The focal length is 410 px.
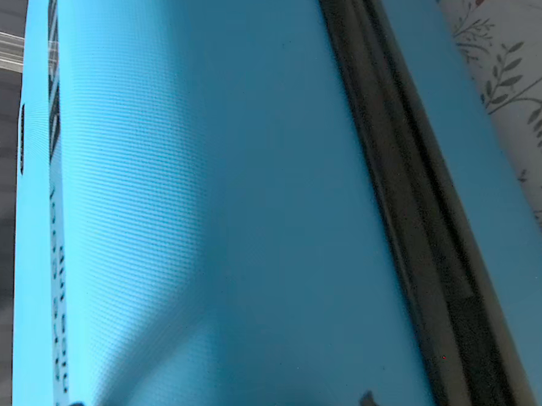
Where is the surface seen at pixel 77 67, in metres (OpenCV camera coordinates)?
(-0.055, -0.036, 0.109)

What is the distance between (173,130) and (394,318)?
0.256 feet

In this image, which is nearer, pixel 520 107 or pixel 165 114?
pixel 165 114

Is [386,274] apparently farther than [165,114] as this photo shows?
Yes

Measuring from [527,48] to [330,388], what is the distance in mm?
210

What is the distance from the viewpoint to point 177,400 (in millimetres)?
86

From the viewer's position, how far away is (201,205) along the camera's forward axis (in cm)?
9.6

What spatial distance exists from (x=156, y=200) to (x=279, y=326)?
0.040m

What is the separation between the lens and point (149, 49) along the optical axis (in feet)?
0.341

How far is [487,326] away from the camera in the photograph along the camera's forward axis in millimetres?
129

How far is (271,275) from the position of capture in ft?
0.329

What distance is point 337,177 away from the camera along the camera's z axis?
0.399ft

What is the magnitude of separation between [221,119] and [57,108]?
6.0 centimetres

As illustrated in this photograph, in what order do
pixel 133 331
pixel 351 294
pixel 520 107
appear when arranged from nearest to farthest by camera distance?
pixel 133 331, pixel 351 294, pixel 520 107

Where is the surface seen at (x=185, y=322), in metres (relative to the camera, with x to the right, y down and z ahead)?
(-0.019, 0.025, 0.090)

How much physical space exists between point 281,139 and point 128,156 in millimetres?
41

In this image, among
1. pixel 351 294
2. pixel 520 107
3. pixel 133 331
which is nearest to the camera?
pixel 133 331

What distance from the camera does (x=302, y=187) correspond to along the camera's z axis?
113 millimetres

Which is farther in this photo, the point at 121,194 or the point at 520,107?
the point at 520,107

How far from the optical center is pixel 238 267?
9.6cm

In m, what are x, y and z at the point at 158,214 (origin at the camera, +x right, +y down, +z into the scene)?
(-0.027, 0.002, 0.095)

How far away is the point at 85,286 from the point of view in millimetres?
97

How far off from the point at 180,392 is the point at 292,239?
43 millimetres
